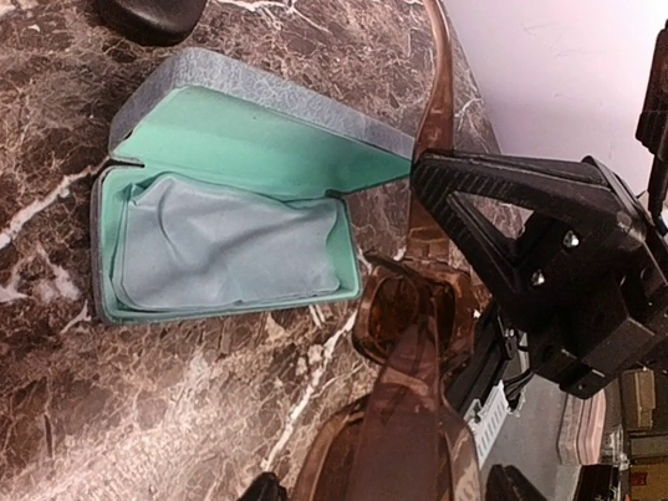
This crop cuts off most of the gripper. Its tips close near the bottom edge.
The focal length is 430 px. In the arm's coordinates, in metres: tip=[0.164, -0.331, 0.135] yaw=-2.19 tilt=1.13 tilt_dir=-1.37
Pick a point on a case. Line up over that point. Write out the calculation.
Case: at (214, 119)
Going straight down, the gripper lands at: (158, 437)
Offset right in the picture ≈ -0.023 m (as if seen from straight overhead; perspective puts the point's pixel right of the landing spot)
Offset up in the picture ≈ 0.117 m
Picture right, in the arm's axes = (cos(yaw), sin(yaw)) = (cos(-2.19), sin(-2.19)) = (-0.580, -0.814)
Picture up, in the arm's axes = (-sin(yaw), cos(yaw)) = (0.814, -0.580)
Move = offset right × picture right + offset up × picture up = -0.023 × (-0.580, -0.814) + 0.117 × (0.814, -0.580) = (0.109, -0.049) m
Goal = tip + move = (0.164, -0.331) + (0.109, -0.049) = (0.273, -0.380) m
Distance to move = √(0.109² + (-0.049)²) = 0.120 m
Lined up before the move (within 0.02 m)? 0.120 ≥ 0.02, so no
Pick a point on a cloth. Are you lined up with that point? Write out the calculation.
Cloth: at (207, 246)
Going straight down, the gripper lands at: (158, 437)
Offset right in the picture ≈ 0.015 m
Offset up in the picture ≈ 0.091 m
Picture right, in the arm's axes = (cos(yaw), sin(yaw)) = (cos(-2.19), sin(-2.19)) = (-0.580, -0.814)
Picture up, in the arm's axes = (-sin(yaw), cos(yaw)) = (0.814, -0.580)
Move = offset right × picture right + offset up × picture up = 0.015 × (-0.580, -0.814) + 0.091 × (0.814, -0.580) = (0.065, -0.065) m
Goal = tip + move = (0.164, -0.331) + (0.065, -0.065) = (0.229, -0.396) m
Distance to move = √(0.065² + (-0.065)²) = 0.092 m
Lined up (within 0.02 m)? 0.092 ≥ 0.02, so no
